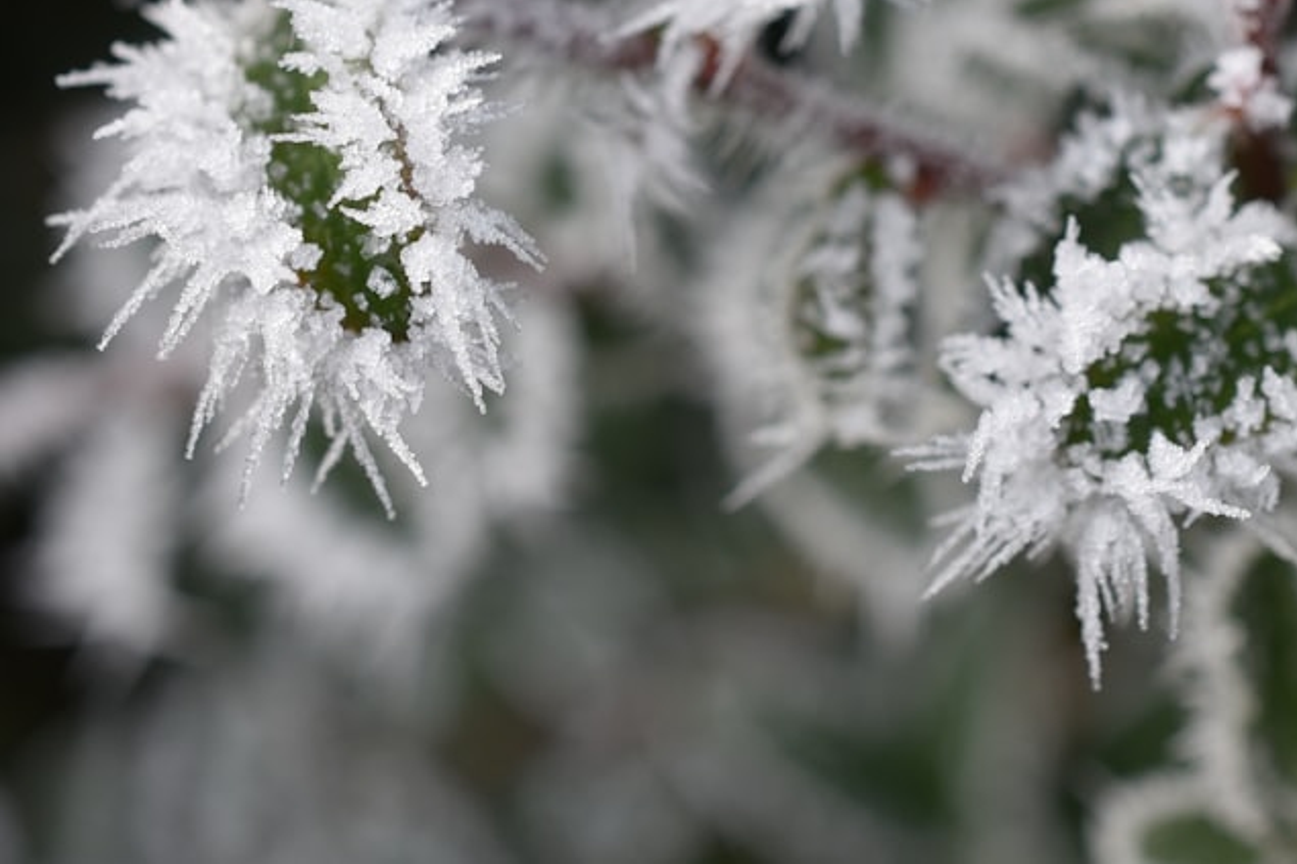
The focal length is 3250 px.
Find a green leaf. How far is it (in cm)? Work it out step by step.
Position in the image: (311, 201)
Endpoints: (262, 45), (397, 340)
Size in pixels = √((397 - 262)² + (340 - 45)²) = 324 px
Actual size ≈ 1.3 cm
Distance = focal length · actual size / size in pixels = 3250 · 1.3 / 324 = 13.0 cm
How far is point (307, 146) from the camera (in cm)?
13.3
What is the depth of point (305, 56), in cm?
13.2
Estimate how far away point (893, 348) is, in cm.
15.6
